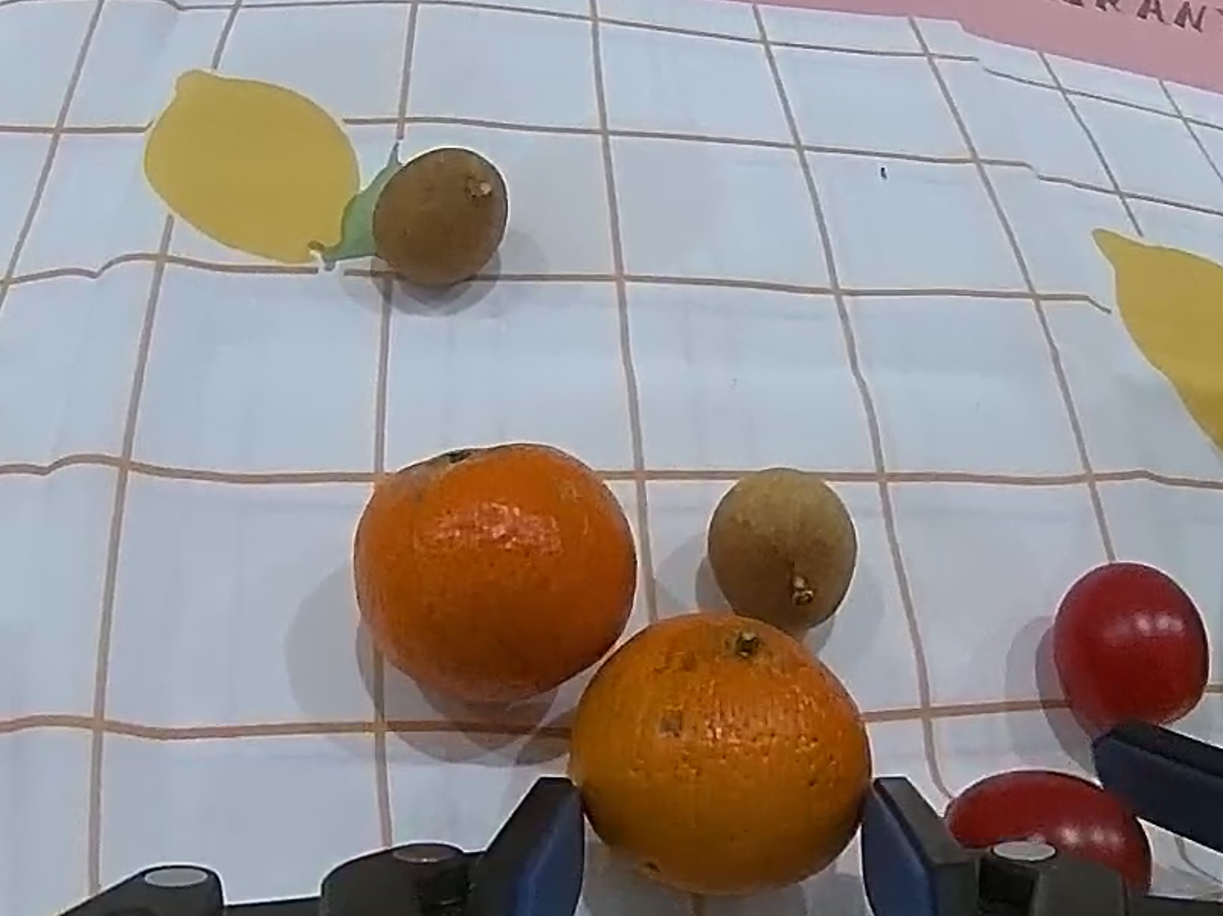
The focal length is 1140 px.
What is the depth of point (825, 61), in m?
0.29
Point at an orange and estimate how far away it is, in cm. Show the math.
Position in the image: (715, 746)
Endpoints: (599, 671), (846, 843)
Size in the image = sqrt((846 - 599)**2 + (843 - 671)**2) = 301 px
Actual size ~ 4.1 cm
Depth = focal length * actual size / size in the image = 1140 * 4.1 / 301 = 15.5 cm
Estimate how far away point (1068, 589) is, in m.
0.22
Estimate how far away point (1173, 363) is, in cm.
26.1
